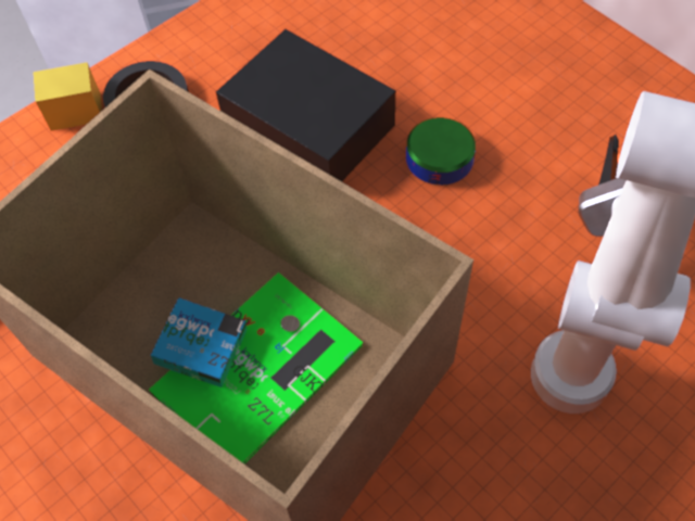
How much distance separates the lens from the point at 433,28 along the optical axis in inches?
45.88

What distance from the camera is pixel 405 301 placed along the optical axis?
0.853 metres

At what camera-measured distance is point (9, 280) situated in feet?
2.698

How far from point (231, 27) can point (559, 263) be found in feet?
1.847

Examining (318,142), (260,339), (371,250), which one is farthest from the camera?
(318,142)

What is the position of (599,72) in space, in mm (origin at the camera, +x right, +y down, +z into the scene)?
(339, -253, 1117)

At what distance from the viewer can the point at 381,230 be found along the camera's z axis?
2.531 feet

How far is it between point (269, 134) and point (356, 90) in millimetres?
118

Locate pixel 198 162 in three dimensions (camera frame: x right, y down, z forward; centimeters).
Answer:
(-16.2, -10.7, 92.1)

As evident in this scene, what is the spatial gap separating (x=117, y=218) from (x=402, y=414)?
37.3cm

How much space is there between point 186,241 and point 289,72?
0.245 m

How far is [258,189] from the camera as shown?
0.874 m

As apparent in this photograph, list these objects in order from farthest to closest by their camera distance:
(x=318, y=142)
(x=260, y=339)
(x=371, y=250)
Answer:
(x=318, y=142) > (x=260, y=339) > (x=371, y=250)

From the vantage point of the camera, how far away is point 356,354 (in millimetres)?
916

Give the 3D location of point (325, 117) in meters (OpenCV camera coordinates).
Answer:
(-0.026, -0.170, 1.002)

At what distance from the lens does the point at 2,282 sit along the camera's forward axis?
2.677ft

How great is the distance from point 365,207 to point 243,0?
574 millimetres

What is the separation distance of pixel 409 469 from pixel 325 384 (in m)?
0.127

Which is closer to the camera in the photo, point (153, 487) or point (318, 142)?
point (153, 487)

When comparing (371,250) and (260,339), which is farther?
(260,339)

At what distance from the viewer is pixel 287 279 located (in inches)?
38.04

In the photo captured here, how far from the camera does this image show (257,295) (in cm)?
94.6
